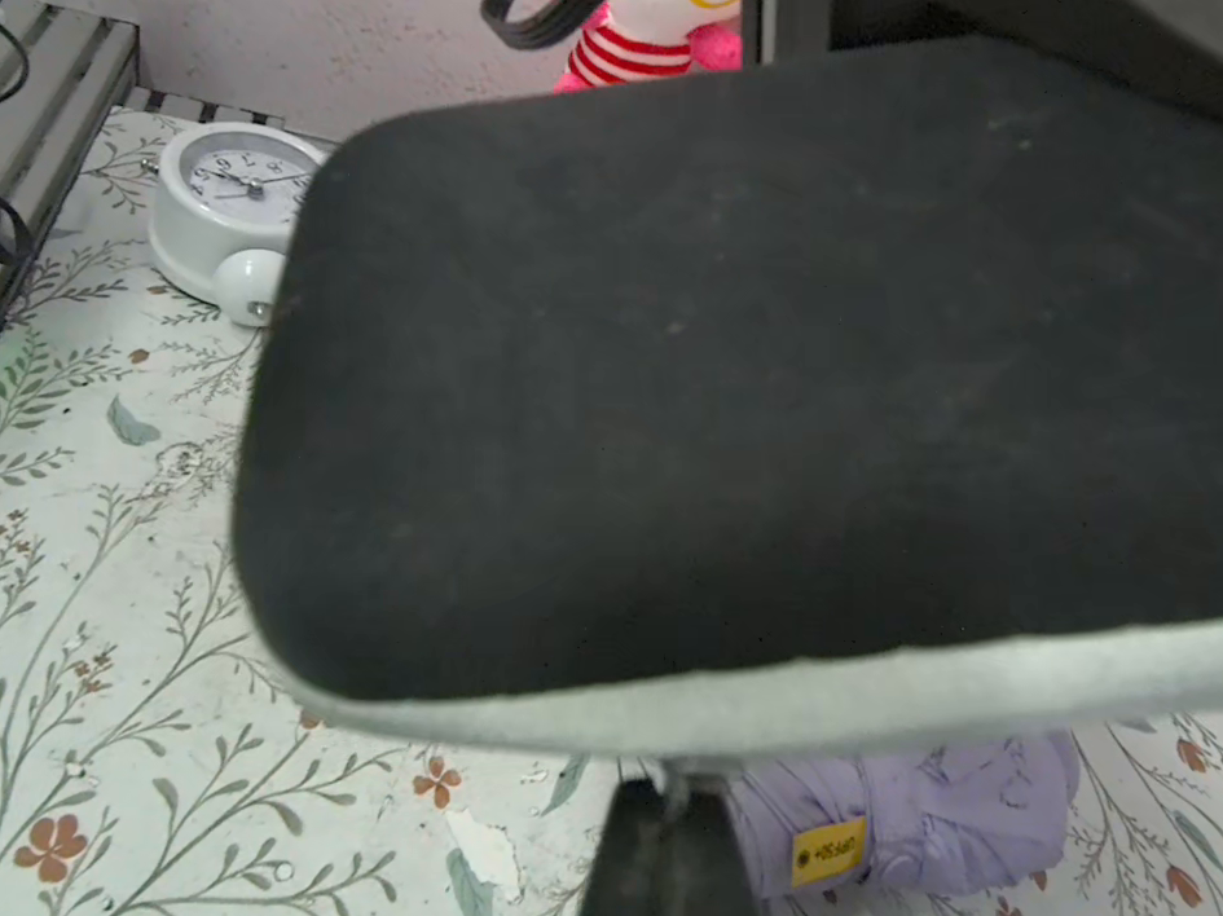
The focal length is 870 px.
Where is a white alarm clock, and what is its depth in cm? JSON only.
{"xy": [233, 171], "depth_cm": 42.8}
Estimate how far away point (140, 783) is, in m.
0.257
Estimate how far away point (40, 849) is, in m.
0.237
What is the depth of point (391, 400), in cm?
8.6
